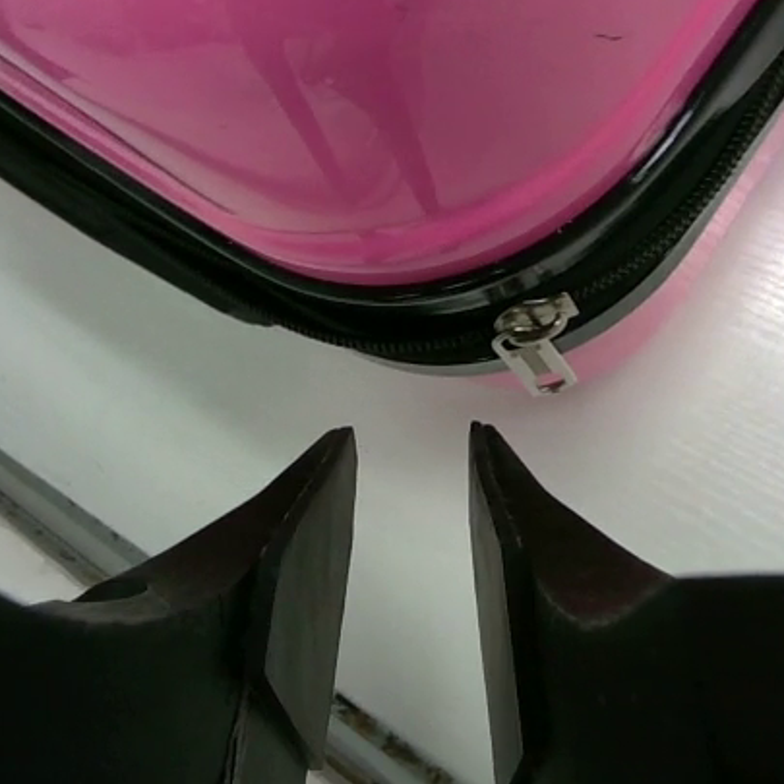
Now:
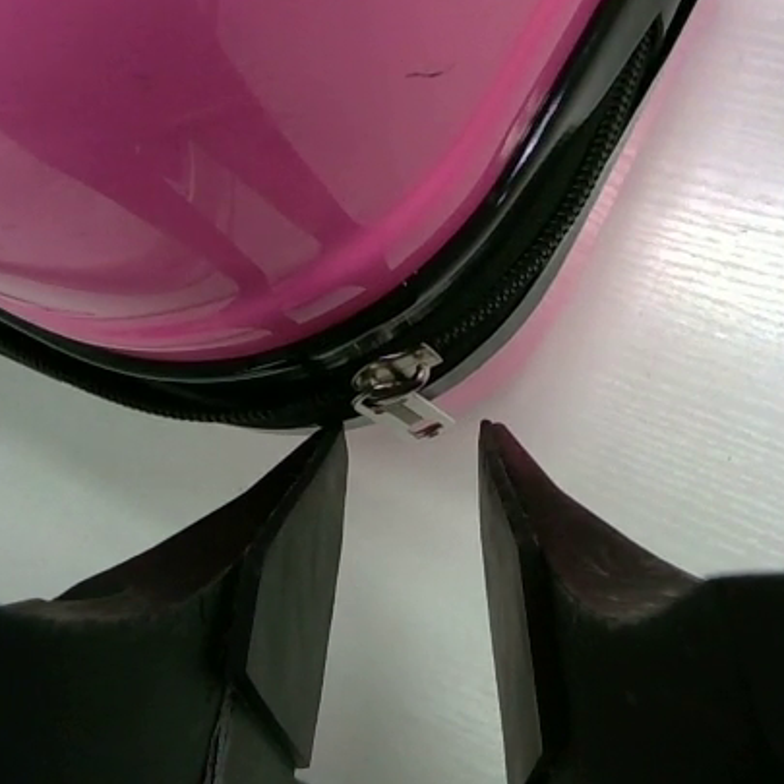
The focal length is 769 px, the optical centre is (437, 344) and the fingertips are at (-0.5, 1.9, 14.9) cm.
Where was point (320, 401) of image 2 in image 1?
[462, 340]
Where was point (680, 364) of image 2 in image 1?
out of view
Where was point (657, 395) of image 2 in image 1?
[767, 397]
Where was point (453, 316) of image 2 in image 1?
[596, 270]
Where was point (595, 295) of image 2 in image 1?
[713, 293]
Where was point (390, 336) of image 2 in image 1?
[534, 283]
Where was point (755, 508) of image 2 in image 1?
out of view
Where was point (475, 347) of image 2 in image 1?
[608, 306]
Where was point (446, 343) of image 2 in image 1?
[583, 297]
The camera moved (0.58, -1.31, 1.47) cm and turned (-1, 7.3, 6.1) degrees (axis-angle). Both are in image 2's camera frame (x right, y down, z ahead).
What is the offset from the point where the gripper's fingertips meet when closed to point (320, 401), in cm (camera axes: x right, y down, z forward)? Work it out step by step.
In image 1: (462, 340)
Lens distortion: small
Without the rotation = (462, 340) rotated by (1, -7.3, -6.1) degrees = (363, 329)
Disparity in y = 329 - 401 = -72 px
Pixels from centre = 329 - 344 = -15 px
Depth = (focal length * move down - pixels from centre * move ahead) / disparity = (769 * (-1.31) - (-15) * 1.47) / (-72) = (-1007.39 - (-22.05)) / (-72) = -985.34 / (-72) = 13.7 cm
Right of the camera = (x - centre x) * depth / focal length = (320 - 437) * 13.7 / 769 = -2.1 cm
Down from the camera = (y - centre y) * depth / focal length = (401 - 344) * 13.7 / 769 = 1.0 cm
Offset = (right, down, depth) - fingertips = (-2.1, 1.0, 13.7) - (-0.5, 1.9, 14.9) = (-1.6, -0.9, -1.2) cm
Is that point where the fingertips would close? maybe
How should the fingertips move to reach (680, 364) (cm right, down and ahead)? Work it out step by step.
In image 1: out of view, so can't triangulate
Depth by eye ~ 24.1 cm
Right of the camera = (x - centre x) * depth / focal length = (680 - 437) * 24.1 / 769 = 7.6 cm
Down from the camera = (y - centre y) * depth / focal length = (364 - 344) * 24.1 / 769 = 0.6 cm
Offset = (right, down, depth) - fingertips = (7.6, 0.6, 24.1) - (-0.5, 1.9, 14.9) = (8.1, -1.3, 9.2) cm
Is that point where the fingertips would close? no
